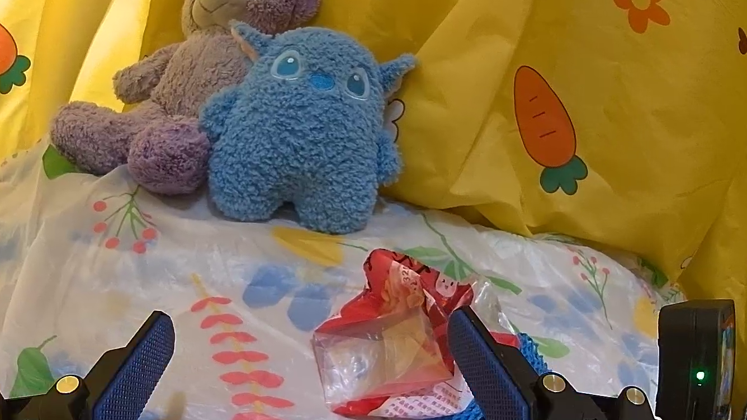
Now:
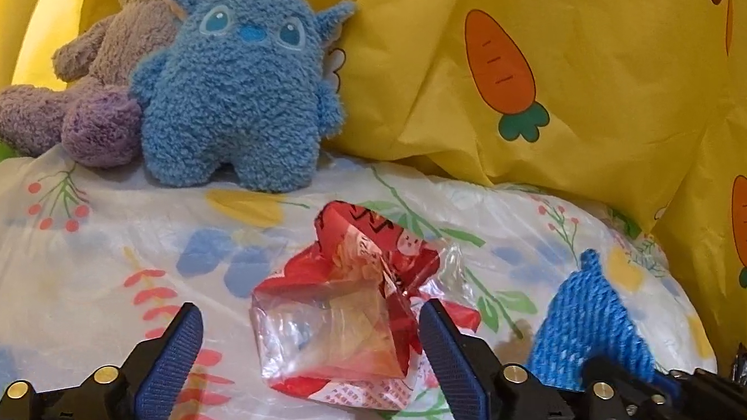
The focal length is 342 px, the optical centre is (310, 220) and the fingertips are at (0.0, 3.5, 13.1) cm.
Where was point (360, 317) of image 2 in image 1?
[409, 340]
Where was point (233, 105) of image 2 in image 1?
[302, 149]
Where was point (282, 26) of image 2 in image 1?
[349, 75]
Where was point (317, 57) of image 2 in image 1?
[379, 107]
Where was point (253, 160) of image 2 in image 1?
[315, 202]
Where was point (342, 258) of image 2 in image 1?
[389, 291]
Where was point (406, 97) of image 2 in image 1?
[460, 150]
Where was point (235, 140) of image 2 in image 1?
[300, 182]
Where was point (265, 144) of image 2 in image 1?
[329, 188]
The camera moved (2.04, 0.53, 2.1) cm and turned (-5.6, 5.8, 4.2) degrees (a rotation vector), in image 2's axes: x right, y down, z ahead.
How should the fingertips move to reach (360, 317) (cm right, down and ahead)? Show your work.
In image 1: (409, 340)
Lens distortion: too large to triangulate
Depth ≈ 15.3 cm
Right of the camera ≈ 2.3 cm
Down from the camera ≈ 4.5 cm
From the fingertips = (right, down, depth) - fingertips = (2.3, 4.5, 15.3) - (0.0, 3.5, 13.1) = (2.3, 1.0, 2.2) cm
If I closed now, would that point be between the fingertips? no
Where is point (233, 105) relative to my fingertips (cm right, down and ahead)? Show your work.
In image 1: (302, 149)
Lens distortion: too large to triangulate
Depth ≈ 26.4 cm
Right of the camera ≈ -6.3 cm
Down from the camera ≈ -9.3 cm
From the fingertips = (right, down, depth) - fingertips = (-6.3, -9.3, 26.4) - (0.0, 3.5, 13.1) = (-6.3, -12.8, 13.3) cm
If I closed now, would that point be between the fingertips? no
